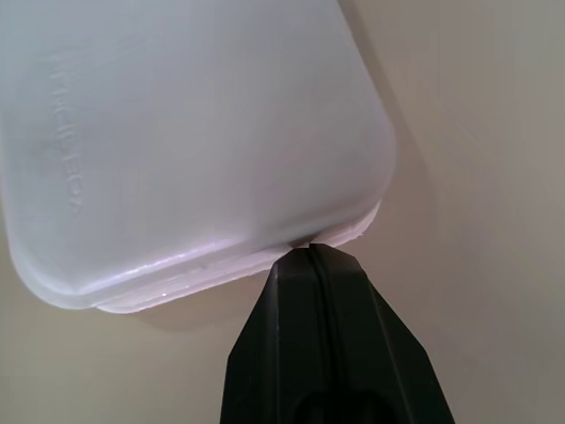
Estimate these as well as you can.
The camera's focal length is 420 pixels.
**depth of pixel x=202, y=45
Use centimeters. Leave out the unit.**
9.6

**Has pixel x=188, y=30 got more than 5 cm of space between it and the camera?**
yes

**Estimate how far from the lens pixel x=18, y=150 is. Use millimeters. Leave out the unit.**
89

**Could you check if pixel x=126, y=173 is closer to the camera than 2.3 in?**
no

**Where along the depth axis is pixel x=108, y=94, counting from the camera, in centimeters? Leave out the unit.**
9.3

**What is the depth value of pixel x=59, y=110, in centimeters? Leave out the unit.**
9.2

